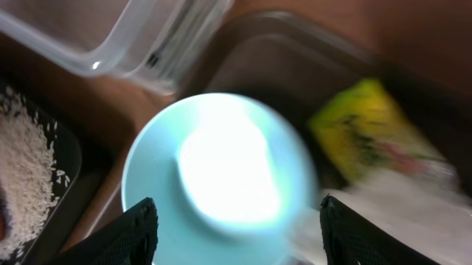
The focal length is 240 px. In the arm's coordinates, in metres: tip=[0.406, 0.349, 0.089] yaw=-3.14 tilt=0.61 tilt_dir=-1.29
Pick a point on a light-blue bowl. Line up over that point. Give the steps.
Light-blue bowl: at (195, 243)
Where the gripper would land: (256, 194)
Offset right in the picture ≈ -0.047 m
Offset up in the picture ≈ -0.038 m
Picture right, in the arm's axes = (cos(yaw), sin(yaw)) = (cos(-3.14), sin(-3.14)) = (-1.000, -0.002)
Picture up, in the arm's axes = (-sin(yaw), cos(yaw)) = (0.002, -1.000)
Move = offset right * picture right + offset up * picture up = -0.047 * (-1.000, -0.002) + (-0.038) * (0.002, -1.000) = (0.047, 0.038) m
Target = tip + move = (0.406, 0.349) + (0.047, 0.038) = (0.453, 0.387) m
Distance to move = sqrt(0.047^2 + 0.038^2) = 0.060 m
Lined up before moving (within 0.02 m)? 0.060 >= 0.02, so no
